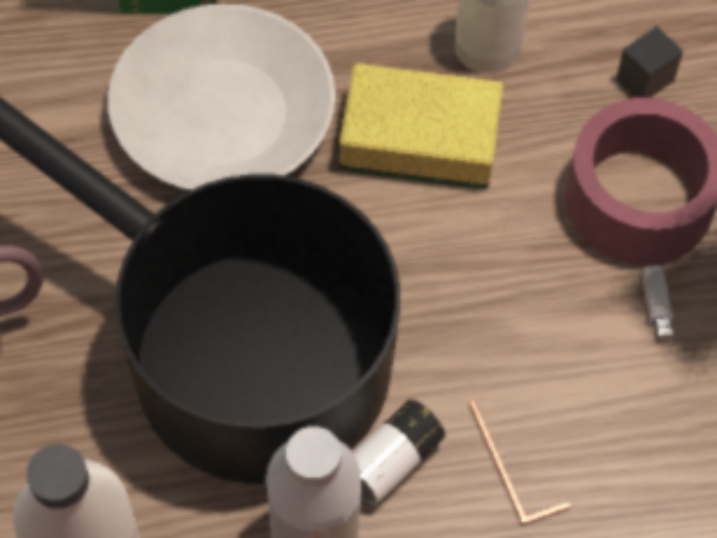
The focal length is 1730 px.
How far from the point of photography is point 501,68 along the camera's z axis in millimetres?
1221

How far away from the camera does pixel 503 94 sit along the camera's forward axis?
121.5 cm

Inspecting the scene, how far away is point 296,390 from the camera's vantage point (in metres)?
1.10

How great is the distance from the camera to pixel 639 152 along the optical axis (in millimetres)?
1193

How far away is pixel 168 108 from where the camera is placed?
1.20 meters

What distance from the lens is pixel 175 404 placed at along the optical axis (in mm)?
994

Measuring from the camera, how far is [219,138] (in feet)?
3.90

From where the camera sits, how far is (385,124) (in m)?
1.16
